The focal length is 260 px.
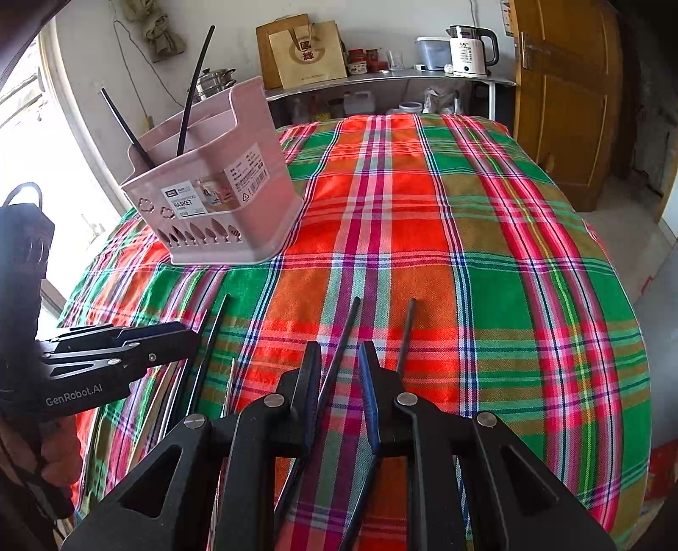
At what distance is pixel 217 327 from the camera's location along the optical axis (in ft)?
0.585

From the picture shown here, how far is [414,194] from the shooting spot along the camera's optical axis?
0.227 metres

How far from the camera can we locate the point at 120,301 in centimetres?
23.2

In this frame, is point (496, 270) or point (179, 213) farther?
point (179, 213)

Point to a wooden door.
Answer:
(568, 98)

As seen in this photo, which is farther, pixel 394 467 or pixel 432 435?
pixel 394 467

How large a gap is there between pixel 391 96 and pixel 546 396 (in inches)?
59.88

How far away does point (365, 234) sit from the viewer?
20.3 cm

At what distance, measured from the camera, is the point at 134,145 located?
178mm

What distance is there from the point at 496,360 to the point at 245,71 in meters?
1.723

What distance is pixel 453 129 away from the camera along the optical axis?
32.6 cm

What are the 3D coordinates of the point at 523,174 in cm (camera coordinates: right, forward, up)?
(21.3, 22.3, 12.6)

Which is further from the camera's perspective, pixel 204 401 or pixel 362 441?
pixel 204 401

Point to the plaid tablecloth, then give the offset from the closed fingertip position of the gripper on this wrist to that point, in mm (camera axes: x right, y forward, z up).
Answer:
(487, 263), offset (104, 31, 51)

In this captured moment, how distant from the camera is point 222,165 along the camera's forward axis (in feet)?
0.487

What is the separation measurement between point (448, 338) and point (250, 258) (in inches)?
6.50

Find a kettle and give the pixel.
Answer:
(466,51)

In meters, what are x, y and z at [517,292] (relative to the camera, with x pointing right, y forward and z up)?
(0.118, 0.141, -0.005)

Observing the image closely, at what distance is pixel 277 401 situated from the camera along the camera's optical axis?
0.075 meters

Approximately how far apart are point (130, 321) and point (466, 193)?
36.0 cm
